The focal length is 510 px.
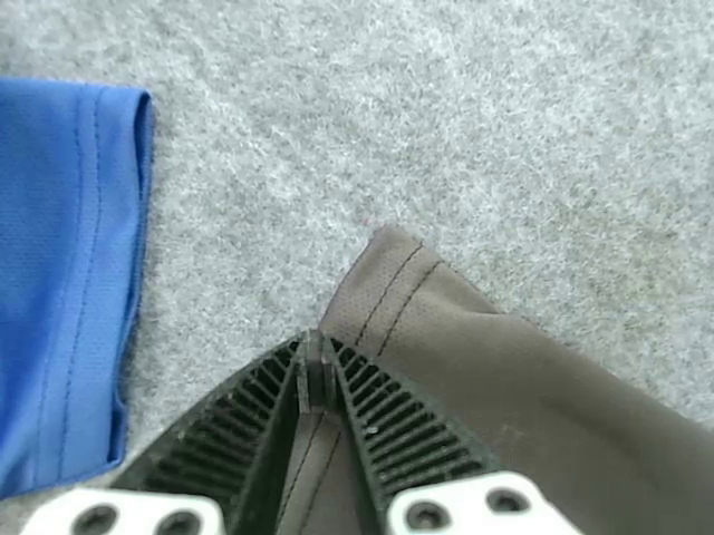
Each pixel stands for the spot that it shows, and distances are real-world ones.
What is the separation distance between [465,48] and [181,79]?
0.082 meters

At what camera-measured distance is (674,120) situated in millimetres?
153

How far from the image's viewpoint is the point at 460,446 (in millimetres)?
87

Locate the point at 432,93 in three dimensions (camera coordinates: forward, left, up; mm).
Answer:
(148, -25, 49)

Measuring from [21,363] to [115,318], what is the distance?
0.025 meters

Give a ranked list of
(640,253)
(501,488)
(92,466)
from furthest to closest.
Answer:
1. (640,253)
2. (92,466)
3. (501,488)

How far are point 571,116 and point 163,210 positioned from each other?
0.398 feet

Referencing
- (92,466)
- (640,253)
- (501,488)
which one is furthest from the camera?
(640,253)

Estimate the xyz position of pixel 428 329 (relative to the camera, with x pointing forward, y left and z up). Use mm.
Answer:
(136, -22, -18)

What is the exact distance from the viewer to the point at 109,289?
0.132m

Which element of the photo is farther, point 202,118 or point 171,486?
point 202,118

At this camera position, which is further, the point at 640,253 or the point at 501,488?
the point at 640,253

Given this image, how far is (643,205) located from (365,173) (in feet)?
0.274

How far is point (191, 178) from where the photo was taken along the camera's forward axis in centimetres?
14.3

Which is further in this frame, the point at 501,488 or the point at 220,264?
the point at 220,264

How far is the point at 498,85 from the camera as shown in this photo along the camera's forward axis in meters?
0.150

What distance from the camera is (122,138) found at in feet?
0.437

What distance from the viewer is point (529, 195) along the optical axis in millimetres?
150

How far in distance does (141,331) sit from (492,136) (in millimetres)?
114

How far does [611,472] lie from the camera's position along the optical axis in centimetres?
14.3

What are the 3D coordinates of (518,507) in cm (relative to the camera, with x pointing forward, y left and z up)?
(7.5, -2.5, -3.6)

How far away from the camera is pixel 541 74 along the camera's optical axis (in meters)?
0.151

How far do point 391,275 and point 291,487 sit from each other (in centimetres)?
6.3
